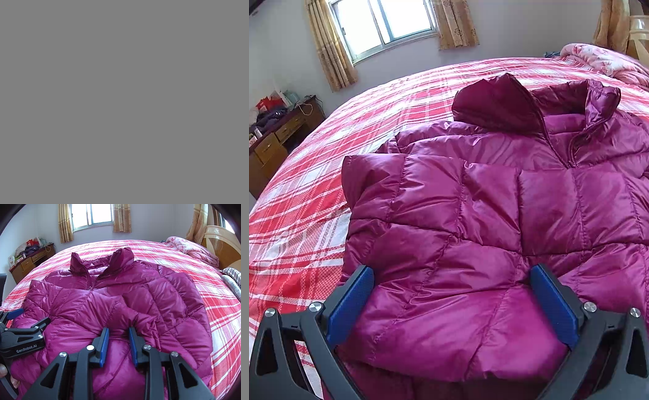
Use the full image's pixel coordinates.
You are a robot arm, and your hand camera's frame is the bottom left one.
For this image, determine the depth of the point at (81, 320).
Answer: 4.5in
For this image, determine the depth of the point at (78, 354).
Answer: 2.6in
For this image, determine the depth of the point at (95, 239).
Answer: 62.5in
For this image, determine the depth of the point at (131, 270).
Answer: 7.7in
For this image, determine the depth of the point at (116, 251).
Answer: 6.2in
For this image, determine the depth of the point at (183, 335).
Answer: 3.6in
